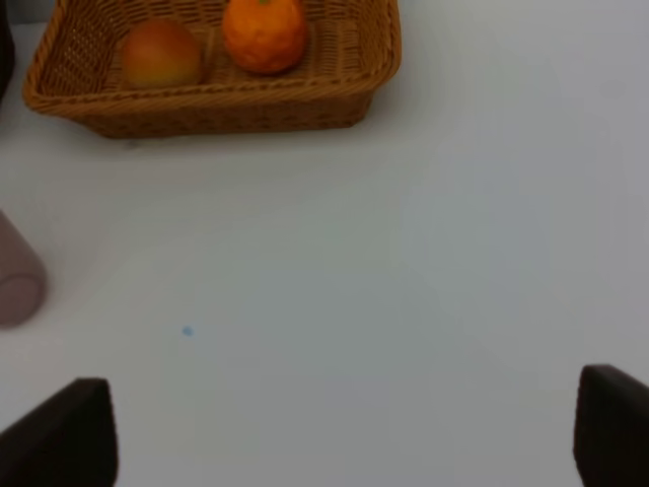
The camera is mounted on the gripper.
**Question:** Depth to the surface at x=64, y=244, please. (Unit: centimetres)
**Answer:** 46.9 centimetres

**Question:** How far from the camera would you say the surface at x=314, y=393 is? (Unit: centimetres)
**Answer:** 38.7 centimetres

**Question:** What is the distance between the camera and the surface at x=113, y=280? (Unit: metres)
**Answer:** 0.447 metres

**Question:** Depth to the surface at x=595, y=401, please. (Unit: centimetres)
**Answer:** 11.0 centimetres

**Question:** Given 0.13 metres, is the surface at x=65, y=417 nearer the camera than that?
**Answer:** yep

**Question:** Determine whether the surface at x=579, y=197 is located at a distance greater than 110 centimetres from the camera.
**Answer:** nope

